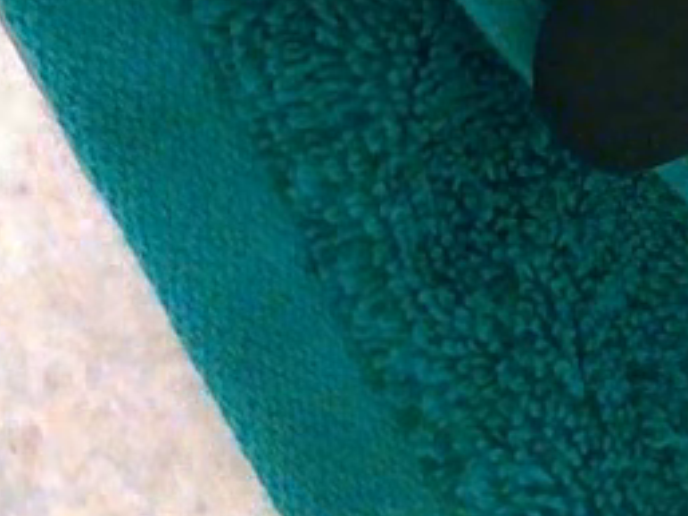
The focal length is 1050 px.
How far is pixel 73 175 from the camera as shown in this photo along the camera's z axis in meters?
0.712

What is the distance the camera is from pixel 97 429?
2.238 feet

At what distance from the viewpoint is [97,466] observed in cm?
67.8

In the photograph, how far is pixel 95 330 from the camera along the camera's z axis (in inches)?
27.34

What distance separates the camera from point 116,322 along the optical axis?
2.289 feet
